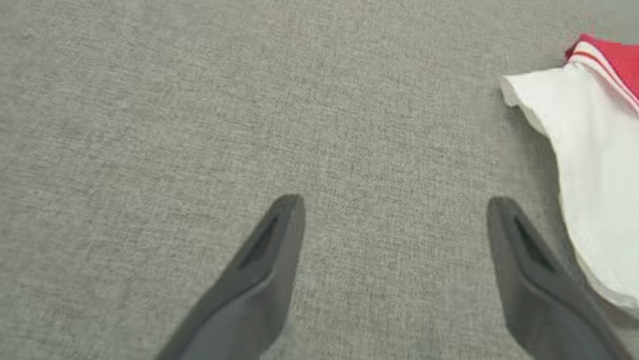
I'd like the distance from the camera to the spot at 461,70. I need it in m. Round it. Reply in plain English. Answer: The depth of the spot at 461,70 is 0.23 meters.
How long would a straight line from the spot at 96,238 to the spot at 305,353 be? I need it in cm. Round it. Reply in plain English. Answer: In the real scene, the spot at 96,238 and the spot at 305,353 are separated by 7 centimeters, point to point.
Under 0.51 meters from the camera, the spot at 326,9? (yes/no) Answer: Yes
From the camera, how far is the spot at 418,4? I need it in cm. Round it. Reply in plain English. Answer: The z-distance from the camera to the spot at 418,4 is 26 centimeters.
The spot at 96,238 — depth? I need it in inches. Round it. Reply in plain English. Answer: From the viewpoint of this photo, the spot at 96,238 is 6 inches away.
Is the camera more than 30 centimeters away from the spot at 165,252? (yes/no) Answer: No
